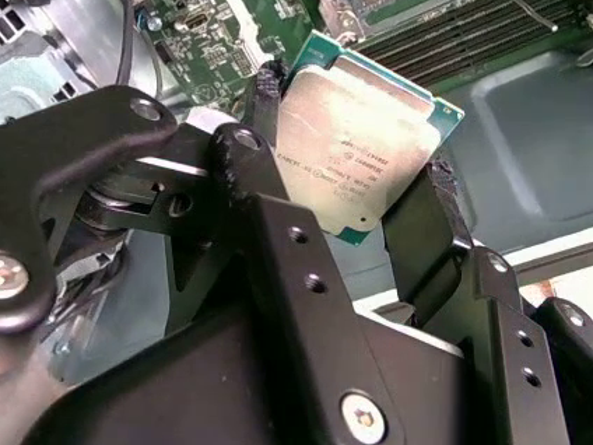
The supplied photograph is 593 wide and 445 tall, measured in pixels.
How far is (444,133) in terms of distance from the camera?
0.489ft

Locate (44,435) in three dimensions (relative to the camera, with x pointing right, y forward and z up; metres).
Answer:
(-0.025, 0.057, -0.021)

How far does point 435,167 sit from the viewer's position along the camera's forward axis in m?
0.149

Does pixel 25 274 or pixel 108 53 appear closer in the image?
pixel 25 274

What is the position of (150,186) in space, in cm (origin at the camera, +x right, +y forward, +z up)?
(-2.8, 10.8, 0.7)

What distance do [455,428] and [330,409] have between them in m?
0.025

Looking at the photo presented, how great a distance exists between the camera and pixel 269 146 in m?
0.116

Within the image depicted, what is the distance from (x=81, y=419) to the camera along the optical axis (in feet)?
0.190

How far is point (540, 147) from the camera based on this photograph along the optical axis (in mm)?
263

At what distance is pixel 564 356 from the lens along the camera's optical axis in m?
0.108

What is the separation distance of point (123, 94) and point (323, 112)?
0.180 feet

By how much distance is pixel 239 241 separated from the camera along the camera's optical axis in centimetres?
9.0

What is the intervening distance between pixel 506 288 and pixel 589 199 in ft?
0.469

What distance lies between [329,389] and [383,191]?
3.66 inches

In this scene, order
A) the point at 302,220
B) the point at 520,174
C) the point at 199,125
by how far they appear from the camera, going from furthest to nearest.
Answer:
the point at 520,174 > the point at 199,125 > the point at 302,220

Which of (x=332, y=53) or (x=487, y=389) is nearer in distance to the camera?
(x=487, y=389)

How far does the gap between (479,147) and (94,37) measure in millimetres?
234

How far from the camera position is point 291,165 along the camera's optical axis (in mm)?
148

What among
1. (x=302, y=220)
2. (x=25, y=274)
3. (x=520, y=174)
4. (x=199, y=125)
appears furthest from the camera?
(x=520, y=174)

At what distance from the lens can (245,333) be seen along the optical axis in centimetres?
7.6

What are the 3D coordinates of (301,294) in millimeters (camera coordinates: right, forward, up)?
(1, 77, -10)
